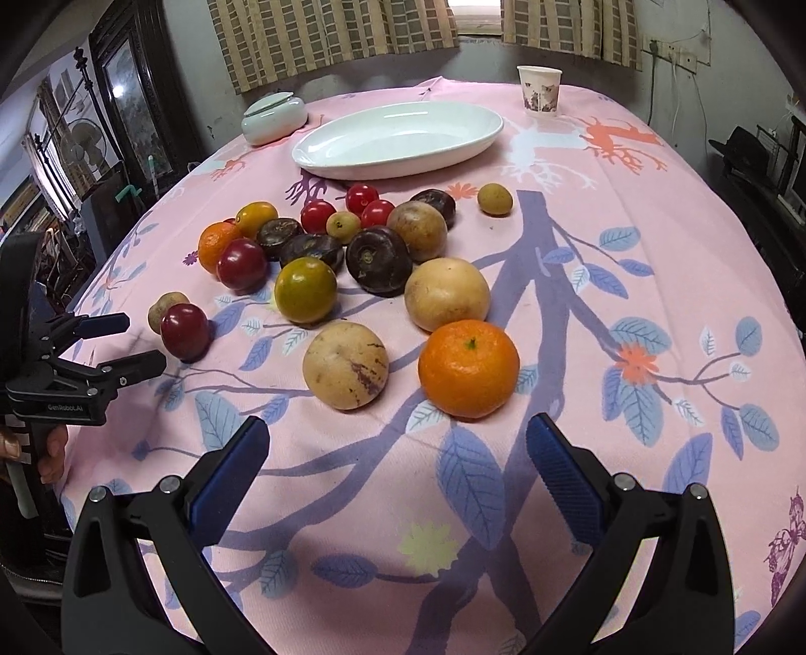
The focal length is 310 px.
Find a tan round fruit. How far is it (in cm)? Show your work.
Pixel: (345, 365)
Edge pixels: (318, 398), (374, 333)
Span in pixels = sqrt((374 - 318)**2 + (398 - 333)**2) = 86 px
Physical span ~ 3.9 cm
Distance = focal length * physical span / span in pixels = 310 * 3.9 / 86 = 14.1 cm
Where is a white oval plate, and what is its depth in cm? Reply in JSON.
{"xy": [401, 139], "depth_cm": 33.9}
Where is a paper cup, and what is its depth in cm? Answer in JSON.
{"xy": [538, 82], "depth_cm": 31.2}
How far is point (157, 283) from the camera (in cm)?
26.2
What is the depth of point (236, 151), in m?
0.50
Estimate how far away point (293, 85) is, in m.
0.92
